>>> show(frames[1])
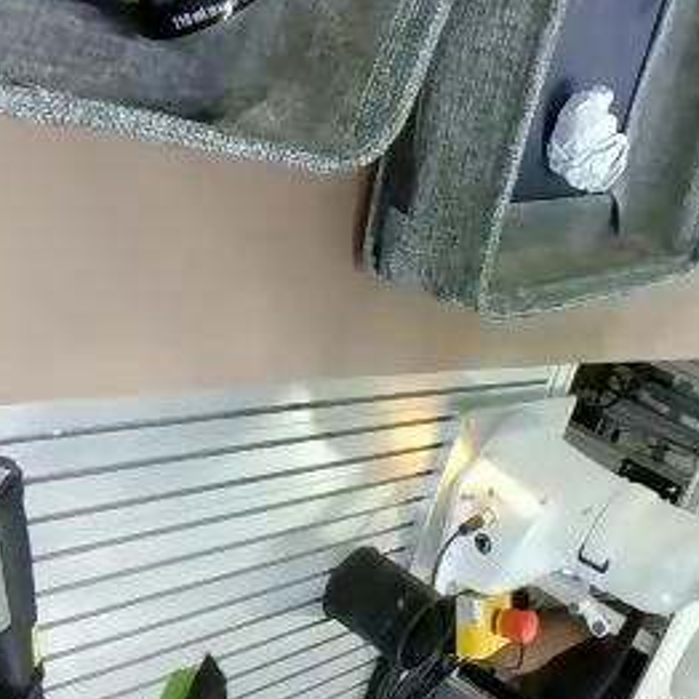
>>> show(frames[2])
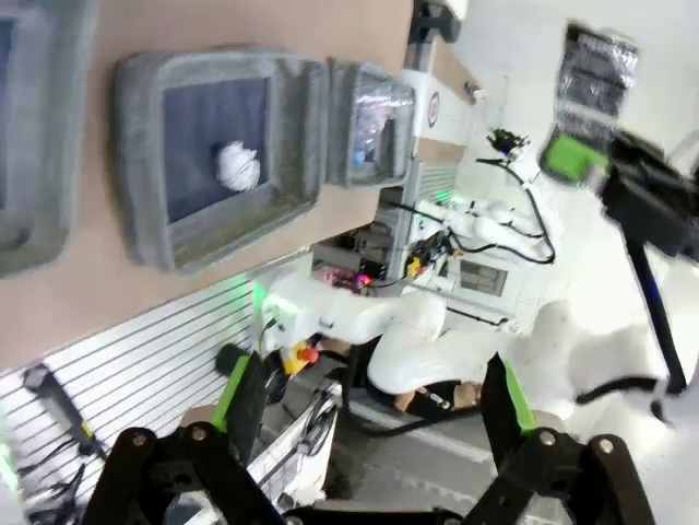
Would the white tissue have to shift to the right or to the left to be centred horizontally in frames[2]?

right

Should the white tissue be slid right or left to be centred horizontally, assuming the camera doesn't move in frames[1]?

left

